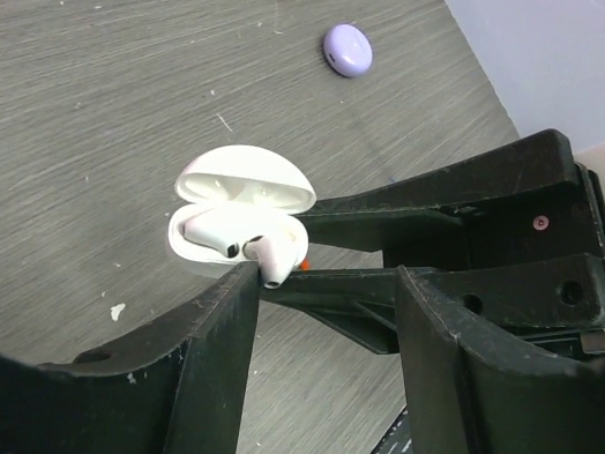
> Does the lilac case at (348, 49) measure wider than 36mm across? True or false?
True.
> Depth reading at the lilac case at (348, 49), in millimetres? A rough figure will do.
406mm.
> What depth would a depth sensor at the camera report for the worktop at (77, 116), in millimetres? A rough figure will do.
277mm.
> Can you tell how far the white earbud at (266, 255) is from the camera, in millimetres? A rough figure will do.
152mm.
